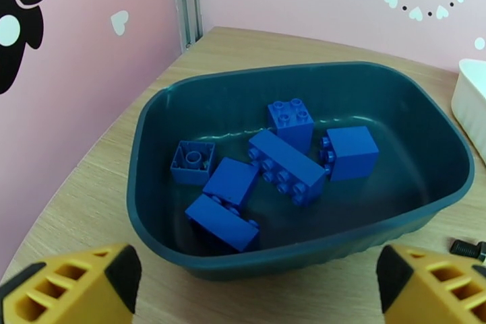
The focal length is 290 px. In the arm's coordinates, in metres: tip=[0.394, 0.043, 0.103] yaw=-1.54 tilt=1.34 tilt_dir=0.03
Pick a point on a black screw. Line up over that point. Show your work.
Black screw: at (470, 247)
Where the gripper would land: (260, 312)
Gap right in the image ≈ 0.168 m
Gap up in the image ≈ 0.016 m
Image right, in the arm's axes = (cos(yaw), sin(yaw)) = (cos(-1.54), sin(-1.54)) = (0.031, -1.000)
Image up, in the arm's axes = (-sin(yaw), cos(yaw)) = (1.000, 0.031)
Move = gap right × image right + gap up × image up = 0.168 × (0.031, -1.000) + 0.016 × (1.000, 0.031) = (0.021, -0.168) m
Goal = tip + move = (0.394, 0.043) + (0.021, -0.168) = (0.415, -0.125) m
Length of the move = √(0.021² + (-0.168)²) = 0.169 m
Lined up to begin with (within 0.02 m)? 0.169 ≥ 0.02, so no
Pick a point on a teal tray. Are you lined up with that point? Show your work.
Teal tray: at (416, 110)
Where the gripper would land: (260, 312)
Gap right in the image ≈ 0.146 m
Gap up in the image ≈ 0.146 m
Image right, in the arm's axes = (cos(yaw), sin(yaw)) = (cos(-1.54), sin(-1.54)) = (0.031, -1.000)
Image up, in the arm's axes = (-sin(yaw), cos(yaw)) = (1.000, 0.031)
Move = gap right × image right + gap up × image up = 0.146 × (0.031, -1.000) + 0.146 × (1.000, 0.031) = (0.151, -0.141) m
Goal = tip + move = (0.394, 0.043) + (0.151, -0.141) = (0.545, -0.098) m
Length of the move = √(0.151² + (-0.141)²) = 0.207 m
Lined up (within 0.02 m)? 0.207 ≥ 0.02, so no
